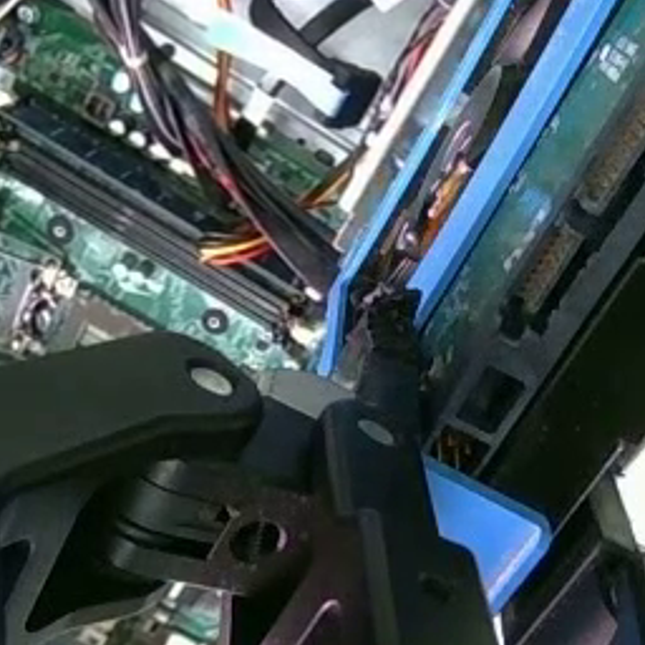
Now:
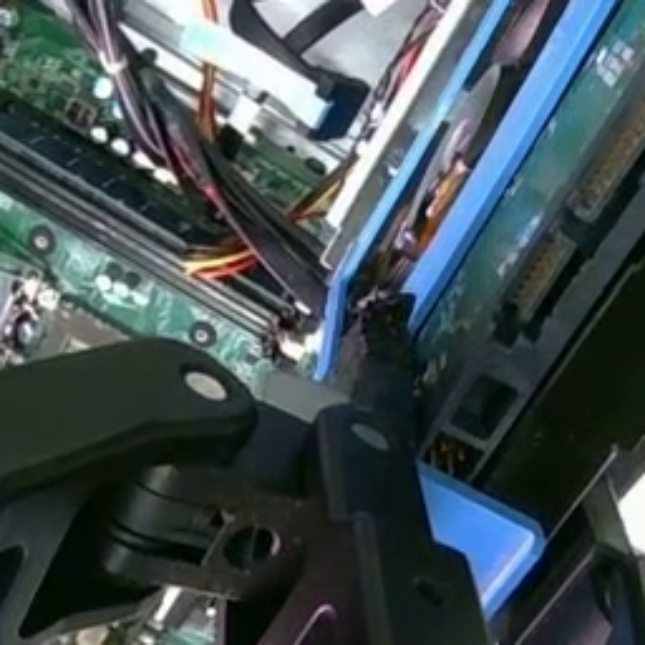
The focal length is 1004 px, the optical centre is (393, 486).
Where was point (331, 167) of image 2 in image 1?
[339, 159]
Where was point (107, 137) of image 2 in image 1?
[124, 130]
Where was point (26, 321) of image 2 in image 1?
[44, 308]
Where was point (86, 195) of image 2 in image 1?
[104, 185]
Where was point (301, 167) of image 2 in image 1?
[310, 159]
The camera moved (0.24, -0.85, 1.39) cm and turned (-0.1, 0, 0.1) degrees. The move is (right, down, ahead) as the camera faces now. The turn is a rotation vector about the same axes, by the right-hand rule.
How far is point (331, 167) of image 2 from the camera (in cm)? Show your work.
Same point in image 1: (339, 159)
Lens distortion: small
Without the rotation = (339, 159) rotated by (0.1, 0, -0.1) degrees = (338, 157)
Shift in y = 157 - 167 = -10 px
Pixels from centre = 157 - 486 = -329 px
Depth = (focal length * move down - pixels from centre * move ahead) / shift = (1004 * (-0.85) - (-329) * 1.39) / (-10) = (-853.4 - (-457.31)) / (-10) = -396.09 / (-10) = 39.6 cm
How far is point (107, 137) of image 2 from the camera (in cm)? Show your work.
Same point in image 1: (124, 130)
Lens distortion: small
Without the rotation = (124, 130) rotated by (0.1, 0, -0.1) degrees = (123, 128)
Shift in x = 123 - 107 = 16 px
Pixels from centre = 123 - 393 = -270 px
Depth = (focal length * move right - pixels from centre * move ahead) / shift = (1004 * 0.24 - (-270) * 1.39) / 16 = (240.96 - (-375.3)) / 16 = 616.26 / 16 = 38.5 cm
